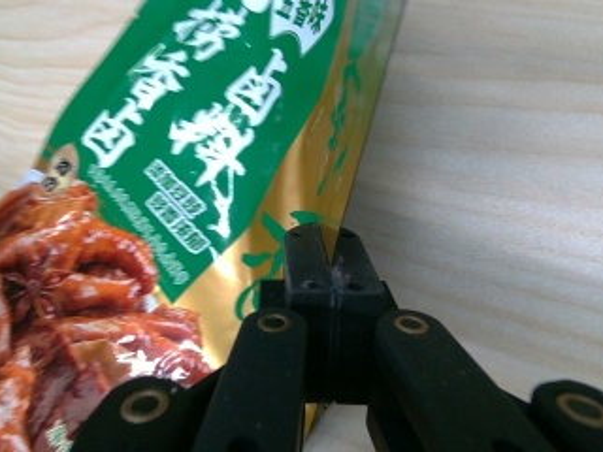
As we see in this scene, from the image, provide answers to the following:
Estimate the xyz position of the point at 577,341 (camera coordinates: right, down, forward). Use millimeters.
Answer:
(71, 30, 109)

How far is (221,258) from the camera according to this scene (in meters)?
0.121

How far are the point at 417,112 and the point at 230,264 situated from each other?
7.5cm

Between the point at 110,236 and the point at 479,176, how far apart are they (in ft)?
0.394

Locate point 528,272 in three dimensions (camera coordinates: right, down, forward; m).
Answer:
(0.062, 0.013, 0.115)

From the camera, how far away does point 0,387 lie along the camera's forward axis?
0.439 feet

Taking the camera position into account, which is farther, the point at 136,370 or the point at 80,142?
the point at 80,142

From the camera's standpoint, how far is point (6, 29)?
0.636 feet

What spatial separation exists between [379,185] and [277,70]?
0.053 meters

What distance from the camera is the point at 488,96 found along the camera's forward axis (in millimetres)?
127

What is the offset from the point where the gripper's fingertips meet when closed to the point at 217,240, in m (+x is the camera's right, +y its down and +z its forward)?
(-0.029, -0.004, 0.018)

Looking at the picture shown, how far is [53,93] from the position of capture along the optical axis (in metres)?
0.175

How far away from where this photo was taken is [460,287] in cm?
11.9

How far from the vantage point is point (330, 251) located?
0.093m

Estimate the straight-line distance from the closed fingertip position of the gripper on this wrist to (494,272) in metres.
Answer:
0.052

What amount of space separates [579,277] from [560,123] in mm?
44

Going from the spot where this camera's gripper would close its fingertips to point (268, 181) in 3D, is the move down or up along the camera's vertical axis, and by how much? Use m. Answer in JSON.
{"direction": "up", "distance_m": 0.022}

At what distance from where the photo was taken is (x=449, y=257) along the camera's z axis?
0.398ft

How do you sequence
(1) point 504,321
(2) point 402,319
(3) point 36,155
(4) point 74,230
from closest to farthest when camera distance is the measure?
(2) point 402,319 → (1) point 504,321 → (4) point 74,230 → (3) point 36,155

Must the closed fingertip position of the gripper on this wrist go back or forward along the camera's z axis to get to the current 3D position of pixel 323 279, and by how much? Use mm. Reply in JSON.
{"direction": "back", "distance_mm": 31}

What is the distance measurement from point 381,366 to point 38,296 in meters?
0.126

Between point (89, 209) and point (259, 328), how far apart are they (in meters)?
0.101

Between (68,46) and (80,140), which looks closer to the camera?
(80,140)

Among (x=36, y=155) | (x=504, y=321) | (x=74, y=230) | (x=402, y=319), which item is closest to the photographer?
(x=402, y=319)

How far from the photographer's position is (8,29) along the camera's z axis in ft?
0.635

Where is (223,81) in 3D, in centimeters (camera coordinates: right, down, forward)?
(-2.7, -5.0, 14.1)

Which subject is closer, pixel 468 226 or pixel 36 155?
pixel 468 226
